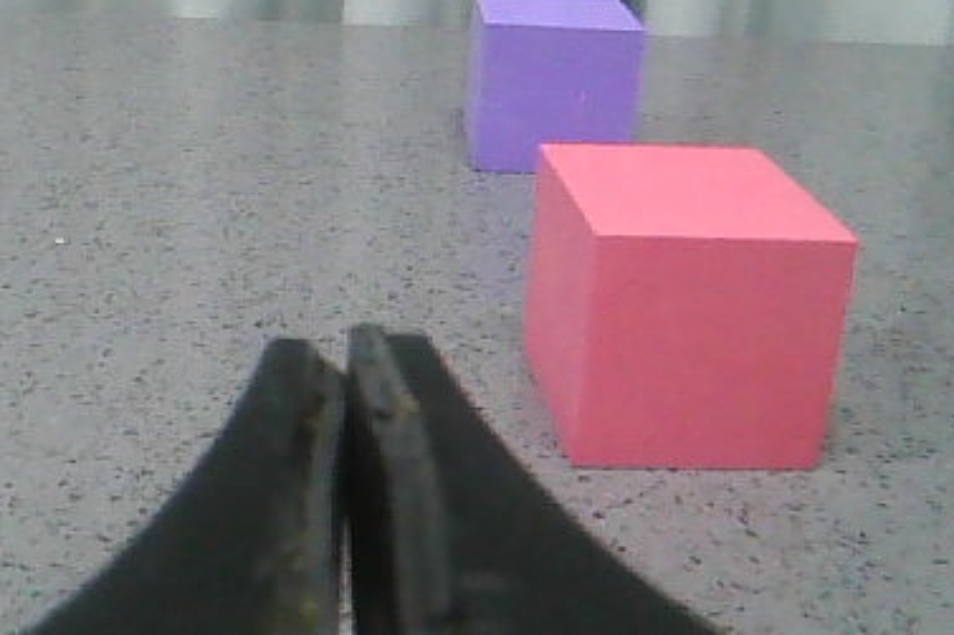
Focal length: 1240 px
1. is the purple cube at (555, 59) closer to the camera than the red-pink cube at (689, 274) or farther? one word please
Farther.
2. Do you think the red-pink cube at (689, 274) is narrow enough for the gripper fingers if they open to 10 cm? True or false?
True.
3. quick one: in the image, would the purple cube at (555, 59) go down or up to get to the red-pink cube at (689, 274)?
Down.
